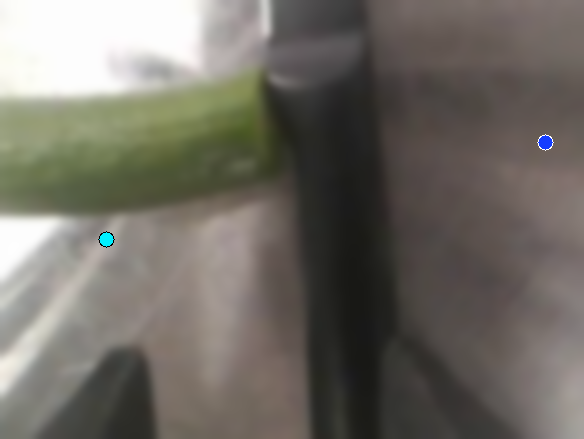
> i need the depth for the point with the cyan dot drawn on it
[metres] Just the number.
0.158
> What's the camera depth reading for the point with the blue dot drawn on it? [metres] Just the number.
0.145
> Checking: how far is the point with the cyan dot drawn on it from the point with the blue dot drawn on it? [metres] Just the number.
0.087
